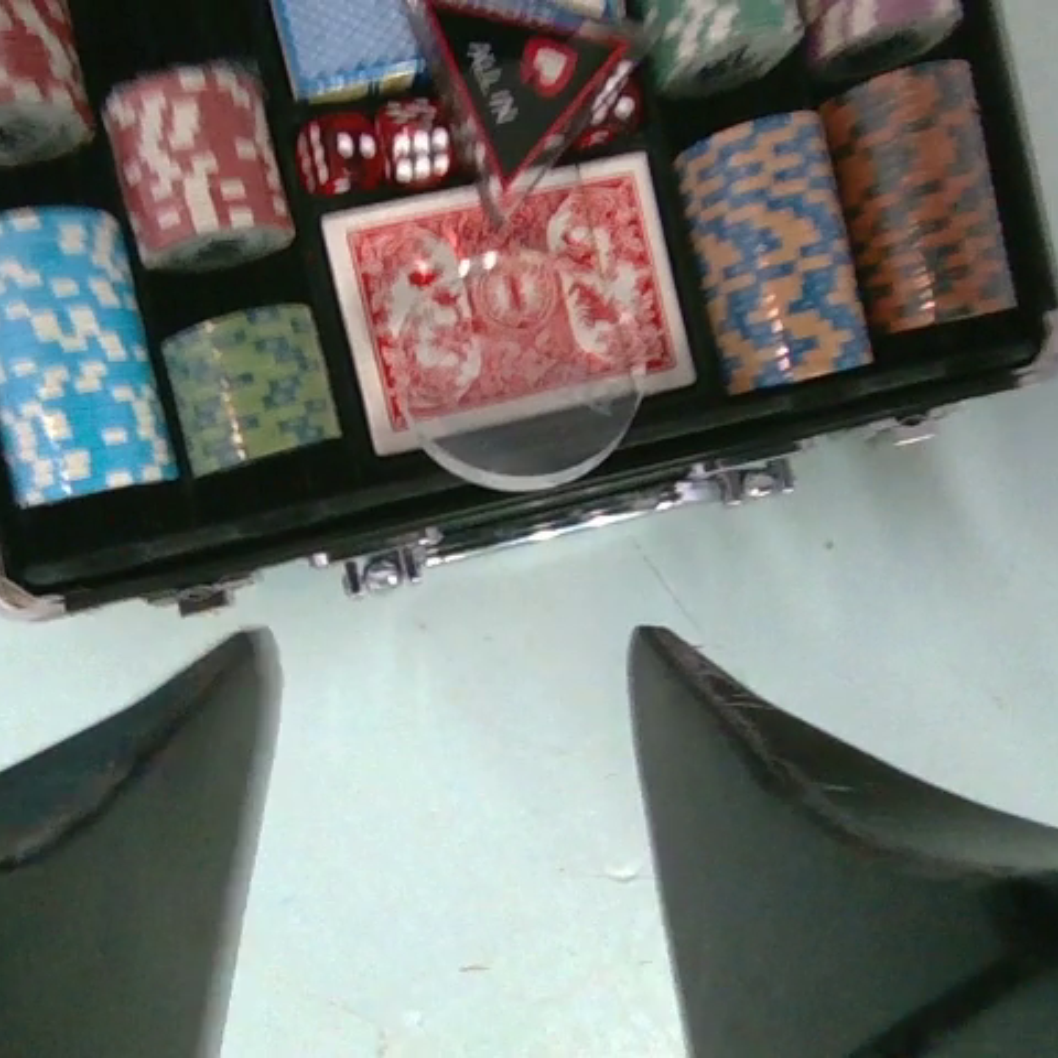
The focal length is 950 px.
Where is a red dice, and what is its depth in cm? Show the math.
Location: (342, 159)
Edge pixels: (301, 160), (379, 146)
Span in the image = √((379 - 301)² + (160 - 146)²) = 79 px
True span ≈ 2.1 cm
Distance = focal length × true span / span in the image = 950 × 2.1 / 79 = 25.3 cm
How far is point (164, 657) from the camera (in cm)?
27.8
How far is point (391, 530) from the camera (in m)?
0.241
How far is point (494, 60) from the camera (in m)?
0.241
